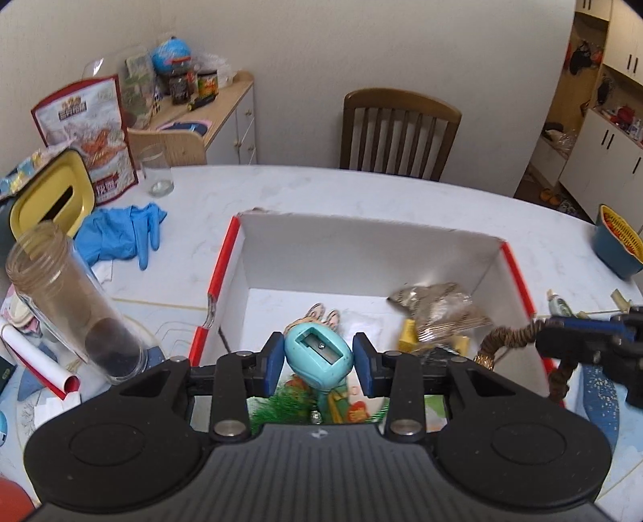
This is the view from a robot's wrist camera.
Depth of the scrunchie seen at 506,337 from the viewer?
The distance between the lens and the scrunchie seen at 506,337 is 15 cm.
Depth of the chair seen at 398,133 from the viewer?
The distance between the lens and the chair seen at 398,133 is 106 cm.
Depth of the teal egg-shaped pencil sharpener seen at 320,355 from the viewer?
The distance between the lens and the teal egg-shaped pencil sharpener seen at 320,355 is 14 cm.
